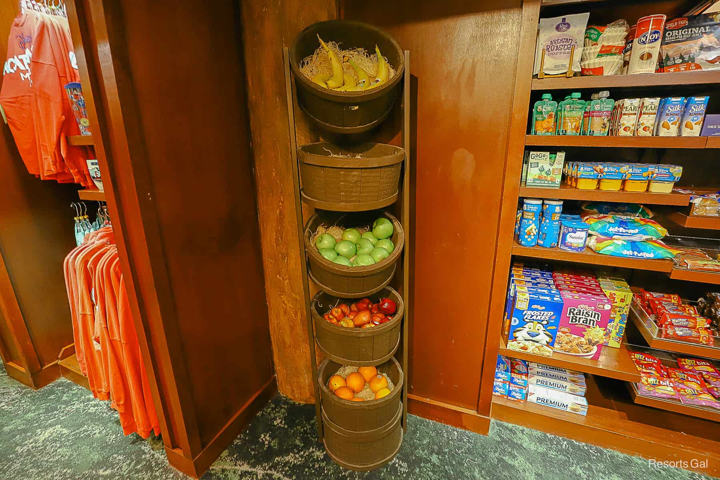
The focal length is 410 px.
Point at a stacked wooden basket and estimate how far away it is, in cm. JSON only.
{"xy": [353, 204], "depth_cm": 125.8}
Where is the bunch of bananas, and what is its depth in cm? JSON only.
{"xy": [348, 79], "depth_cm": 128.0}
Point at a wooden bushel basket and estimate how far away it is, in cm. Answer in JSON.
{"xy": [345, 102], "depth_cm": 123.5}
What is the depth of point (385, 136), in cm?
146.7
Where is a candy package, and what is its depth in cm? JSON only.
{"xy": [631, 248], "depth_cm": 138.6}
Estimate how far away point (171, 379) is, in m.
1.389
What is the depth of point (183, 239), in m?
1.360
